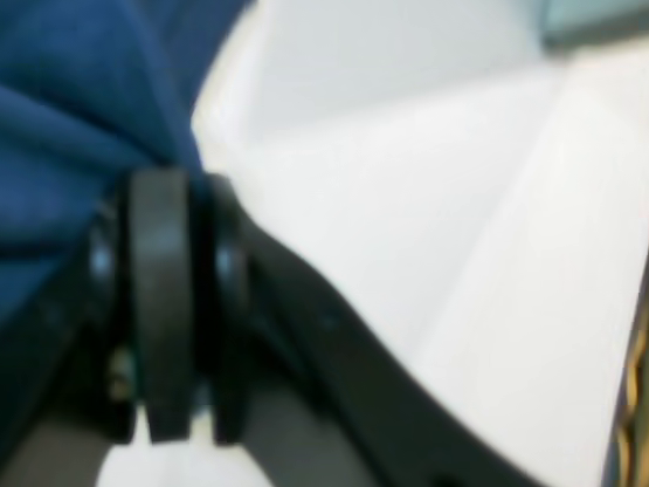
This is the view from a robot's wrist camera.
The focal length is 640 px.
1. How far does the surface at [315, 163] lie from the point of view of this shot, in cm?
23.9 centimetres
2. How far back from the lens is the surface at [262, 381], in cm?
8.9 centimetres
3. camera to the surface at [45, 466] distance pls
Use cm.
6.7 centimetres
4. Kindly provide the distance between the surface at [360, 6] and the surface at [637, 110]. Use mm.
166 millimetres
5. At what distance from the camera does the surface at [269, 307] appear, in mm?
87 millimetres
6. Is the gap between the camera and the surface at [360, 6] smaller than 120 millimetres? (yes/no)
no
